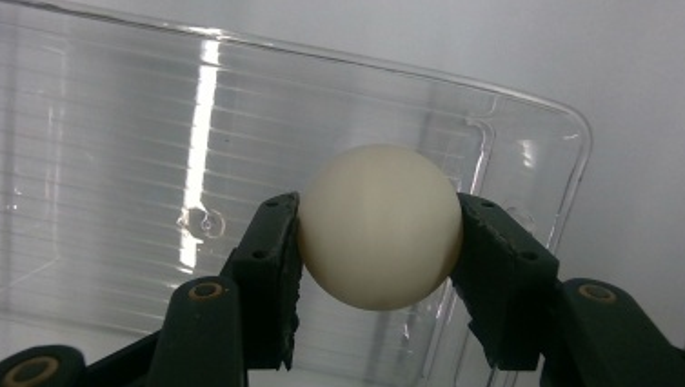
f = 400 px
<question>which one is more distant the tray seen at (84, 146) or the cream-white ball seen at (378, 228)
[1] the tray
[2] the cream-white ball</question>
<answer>1</answer>
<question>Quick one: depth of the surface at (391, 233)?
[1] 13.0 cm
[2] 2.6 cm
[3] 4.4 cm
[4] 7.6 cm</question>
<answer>4</answer>
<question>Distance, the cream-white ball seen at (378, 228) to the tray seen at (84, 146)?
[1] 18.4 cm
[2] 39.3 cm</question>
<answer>1</answer>
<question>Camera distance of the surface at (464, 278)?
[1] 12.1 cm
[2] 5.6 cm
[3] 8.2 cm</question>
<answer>3</answer>
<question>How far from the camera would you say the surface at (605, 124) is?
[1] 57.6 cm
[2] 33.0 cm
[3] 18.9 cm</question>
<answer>3</answer>
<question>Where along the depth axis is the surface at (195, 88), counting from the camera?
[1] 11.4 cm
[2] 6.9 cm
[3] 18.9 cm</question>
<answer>3</answer>
